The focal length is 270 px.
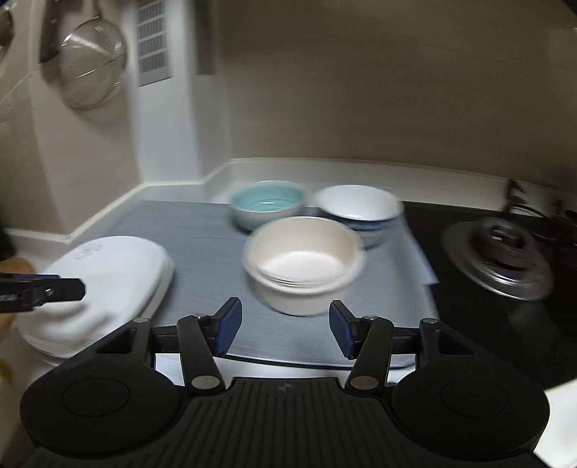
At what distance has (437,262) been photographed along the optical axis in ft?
1.08

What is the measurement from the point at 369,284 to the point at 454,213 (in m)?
0.29

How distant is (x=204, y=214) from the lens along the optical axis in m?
0.47

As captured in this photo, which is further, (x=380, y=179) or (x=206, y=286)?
(x=380, y=179)

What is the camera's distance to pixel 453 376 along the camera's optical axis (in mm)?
53

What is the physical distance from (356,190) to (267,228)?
16.6 cm

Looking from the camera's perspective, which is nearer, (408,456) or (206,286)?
(408,456)

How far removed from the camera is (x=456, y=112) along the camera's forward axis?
44.7cm

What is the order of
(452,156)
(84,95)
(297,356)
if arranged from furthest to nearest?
(452,156) → (84,95) → (297,356)

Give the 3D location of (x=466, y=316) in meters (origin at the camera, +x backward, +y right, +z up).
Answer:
(-0.243, 0.201, -0.084)

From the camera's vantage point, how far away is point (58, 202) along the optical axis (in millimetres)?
312

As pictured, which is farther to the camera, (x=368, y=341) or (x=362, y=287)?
(x=362, y=287)

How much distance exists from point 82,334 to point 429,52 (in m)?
0.75

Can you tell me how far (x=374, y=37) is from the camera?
0.41 m

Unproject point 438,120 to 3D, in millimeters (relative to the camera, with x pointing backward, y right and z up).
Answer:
(-468, 327, 260)

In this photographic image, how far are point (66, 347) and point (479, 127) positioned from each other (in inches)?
32.29

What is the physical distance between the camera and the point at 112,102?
38.5cm

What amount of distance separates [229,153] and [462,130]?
1.779 ft

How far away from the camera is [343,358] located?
23.0 centimetres

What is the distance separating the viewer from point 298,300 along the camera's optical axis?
253 millimetres

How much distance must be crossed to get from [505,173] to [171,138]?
0.76m

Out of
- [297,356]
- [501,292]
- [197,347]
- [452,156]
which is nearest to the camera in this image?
[197,347]

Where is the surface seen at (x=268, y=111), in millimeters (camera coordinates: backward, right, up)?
(-540, -39, 285)
